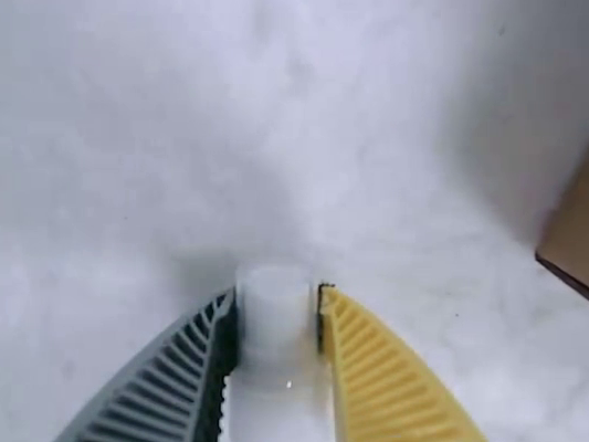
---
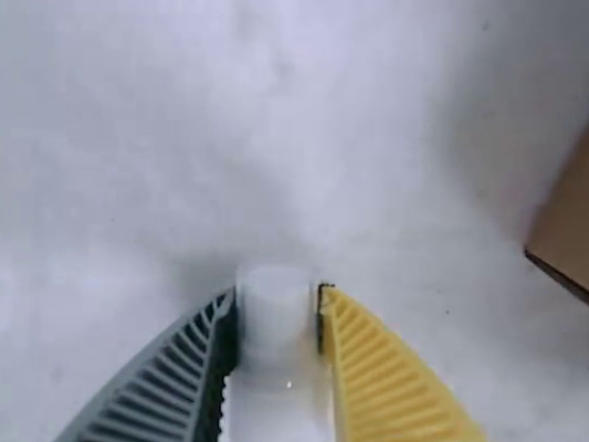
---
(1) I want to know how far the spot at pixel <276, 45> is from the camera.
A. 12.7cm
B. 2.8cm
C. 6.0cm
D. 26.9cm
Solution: A.
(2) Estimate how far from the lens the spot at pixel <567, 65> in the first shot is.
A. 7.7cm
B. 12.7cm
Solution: B.
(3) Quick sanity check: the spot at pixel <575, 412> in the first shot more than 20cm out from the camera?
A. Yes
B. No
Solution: B.
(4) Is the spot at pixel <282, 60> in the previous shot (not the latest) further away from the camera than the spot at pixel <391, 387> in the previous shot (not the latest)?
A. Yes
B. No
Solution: A.
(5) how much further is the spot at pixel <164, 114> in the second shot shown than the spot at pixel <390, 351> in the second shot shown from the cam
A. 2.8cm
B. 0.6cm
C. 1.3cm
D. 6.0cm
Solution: A.
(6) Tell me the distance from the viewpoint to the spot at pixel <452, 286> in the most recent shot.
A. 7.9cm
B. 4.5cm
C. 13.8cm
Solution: C.
